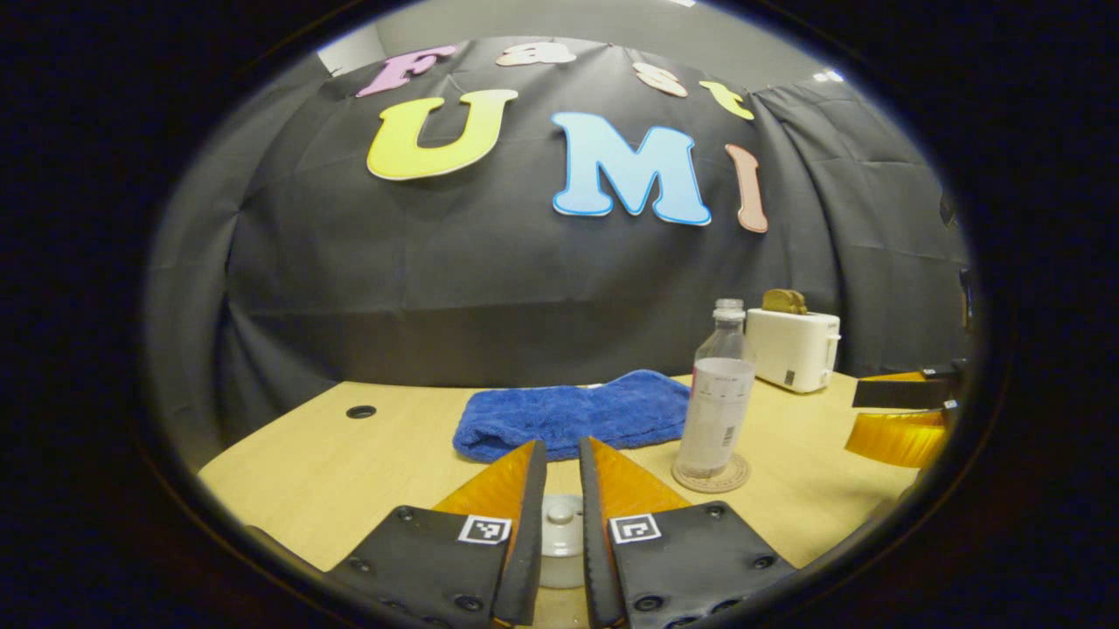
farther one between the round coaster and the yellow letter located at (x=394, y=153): the yellow letter
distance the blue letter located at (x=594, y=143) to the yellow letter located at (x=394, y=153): 449 mm
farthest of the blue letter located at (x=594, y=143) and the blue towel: the blue letter
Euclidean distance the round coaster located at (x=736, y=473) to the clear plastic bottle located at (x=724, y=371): 161 mm
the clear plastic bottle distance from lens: 213 mm
